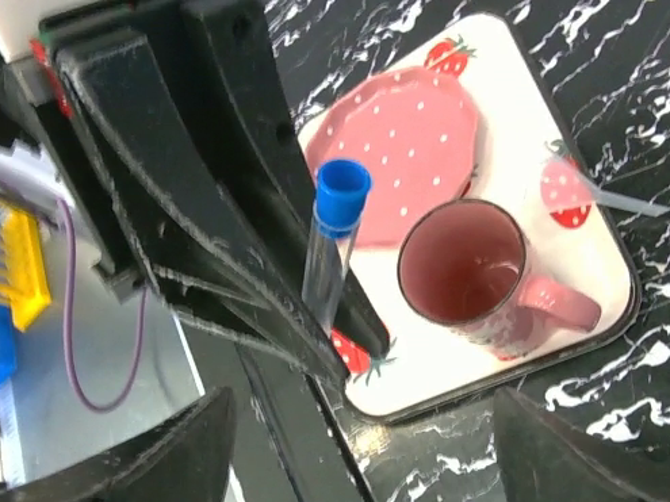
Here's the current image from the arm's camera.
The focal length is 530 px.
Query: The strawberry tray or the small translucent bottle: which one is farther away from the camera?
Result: The strawberry tray
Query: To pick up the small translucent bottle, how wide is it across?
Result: 1.2 centimeters
